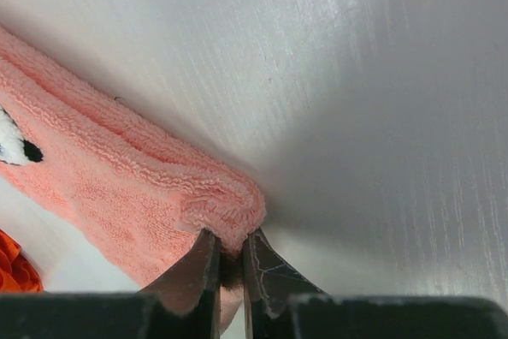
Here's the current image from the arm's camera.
(1) For the next grasp on the pale pink panda towel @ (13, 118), shift left or shift right?
Solution: Left
(2) How far away along the pointing direction is the pale pink panda towel from the gripper fingertips in centimeters? Round it.
Solution: About 4 cm
